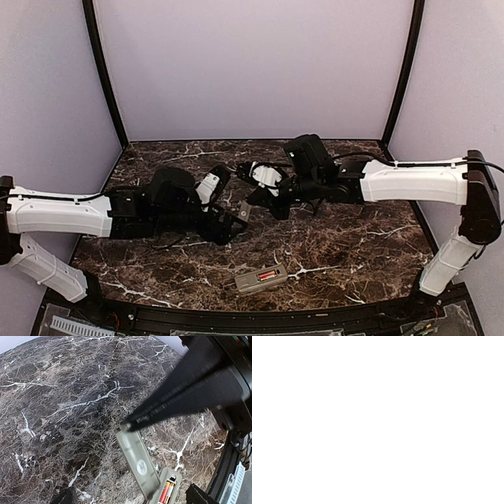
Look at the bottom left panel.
(1) Project the fingertip-to-remote control at pixel <163, 503> vector onto the approach axis: how long is it? I need it in mm.
Solution: around 77 mm
(2) Are the gripper and the cover at pixel <136, 460> aligned to within 30 mm?
Solution: yes
(3) If the hand keeps moving straight where it points, how far until the fingertips are level with the reddish batteries at pixel <165, 491>? I need it in mm.
Solution: around 97 mm
(4) Must the jaws be moved left so they line up with the reddish batteries at pixel <165, 491>?
Solution: no
(5) left/right + up/down from the gripper axis to the remote control at pixel <163, 503>
I need it in mm.
Solution: 59 mm right, 140 mm down
(6) Report the depth value at the cover at pixel <136, 460>. I need it in mm.
Solution: around 99 mm
